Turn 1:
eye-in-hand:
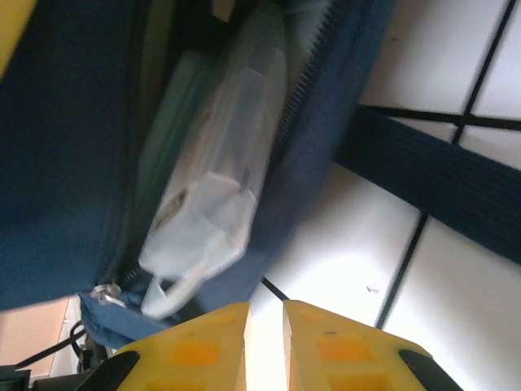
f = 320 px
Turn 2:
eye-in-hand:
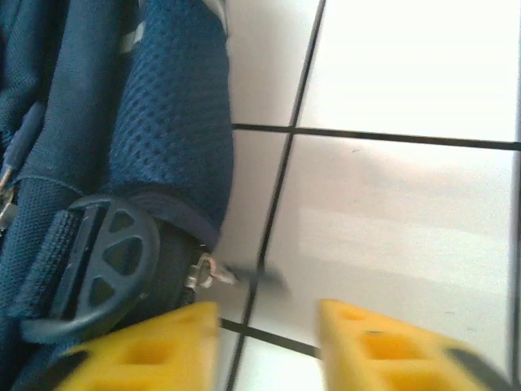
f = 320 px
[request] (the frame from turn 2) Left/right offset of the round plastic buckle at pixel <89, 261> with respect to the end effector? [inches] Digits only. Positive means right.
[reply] -1.6
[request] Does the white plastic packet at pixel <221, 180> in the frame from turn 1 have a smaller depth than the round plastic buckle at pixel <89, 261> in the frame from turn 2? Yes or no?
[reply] No.
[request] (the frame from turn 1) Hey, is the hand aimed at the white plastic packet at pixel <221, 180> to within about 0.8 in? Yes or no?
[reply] No.
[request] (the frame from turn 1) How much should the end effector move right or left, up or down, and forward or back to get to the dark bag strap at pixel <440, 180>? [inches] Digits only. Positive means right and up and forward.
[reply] (2.4, 1.1, 1.3)
